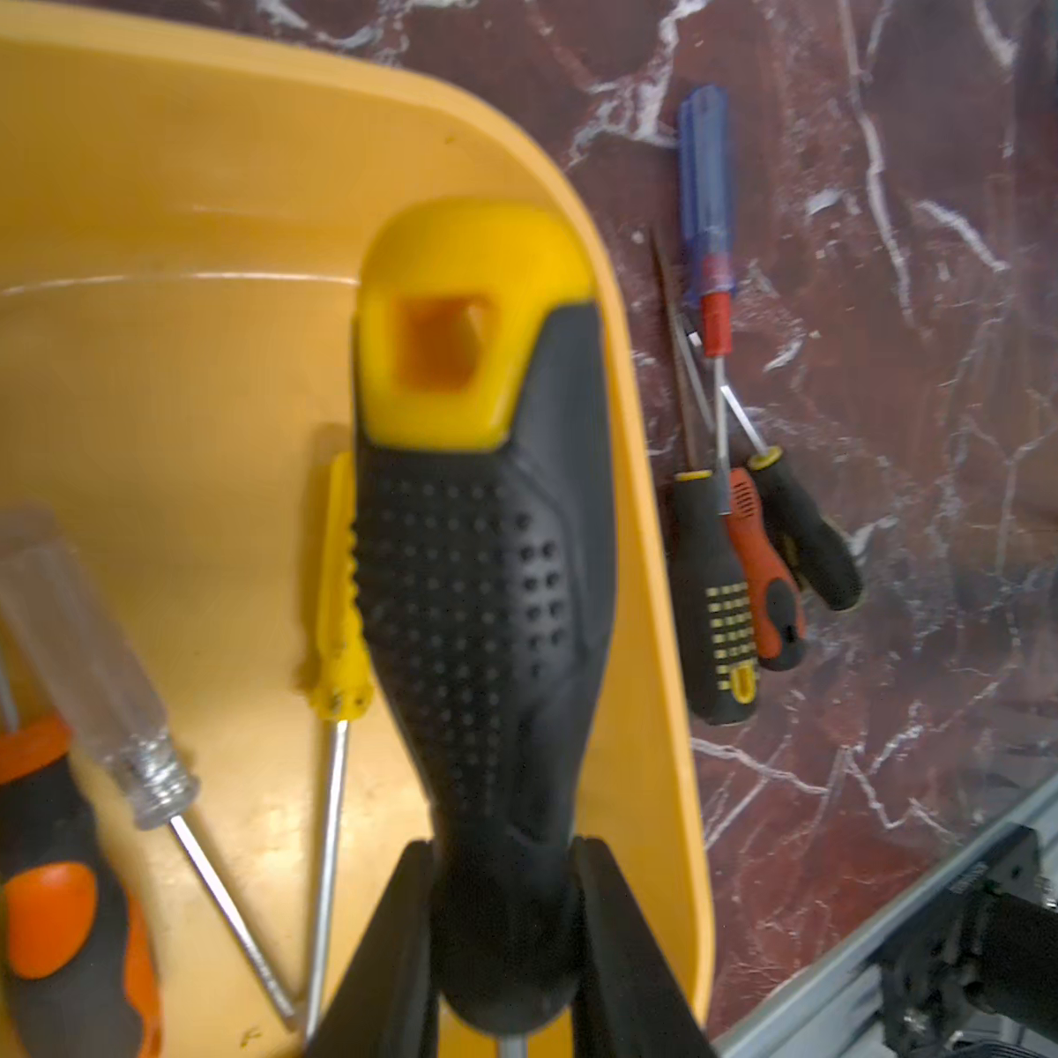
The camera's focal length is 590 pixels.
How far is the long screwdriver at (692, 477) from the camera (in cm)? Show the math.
Physical span ≈ 18.2 cm
Edge pixels: (661, 249), (727, 723)
Span in the image = √((727 - 661)² + (723 - 249)²) = 479 px
Distance from the camera = focal length · physical span / span in the image = 590 · 18.2 / 479 = 22.4 cm
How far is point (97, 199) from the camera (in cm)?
12.2
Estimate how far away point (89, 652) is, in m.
0.129
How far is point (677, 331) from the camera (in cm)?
24.9
